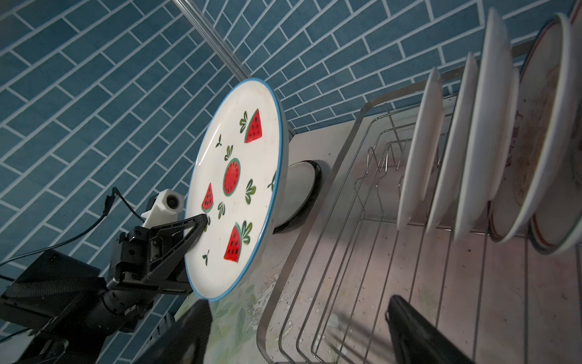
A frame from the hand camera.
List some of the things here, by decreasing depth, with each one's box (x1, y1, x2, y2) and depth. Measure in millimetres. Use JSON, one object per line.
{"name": "white plate", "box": [185, 79, 288, 301], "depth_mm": 203}
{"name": "white plate", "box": [397, 67, 444, 230], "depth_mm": 188}
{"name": "white plate", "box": [426, 52, 478, 231], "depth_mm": 171}
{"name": "white plate", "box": [454, 8, 519, 241], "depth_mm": 145}

